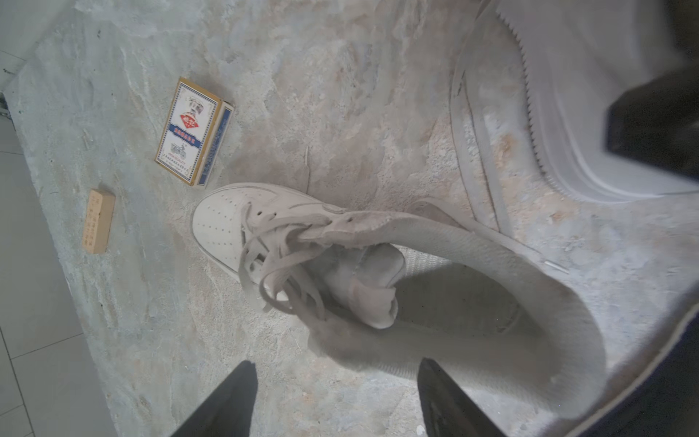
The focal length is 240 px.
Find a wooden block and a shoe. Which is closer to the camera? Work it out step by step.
Wooden block: pixel (100, 201), depth ≈ 29.2 cm
Shoe: pixel (239, 214), depth ≈ 19.3 cm
Depths: 19.3 < 29.2
Closer: shoe
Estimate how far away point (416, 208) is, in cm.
20.3
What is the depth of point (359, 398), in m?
0.23
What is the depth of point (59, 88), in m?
0.31
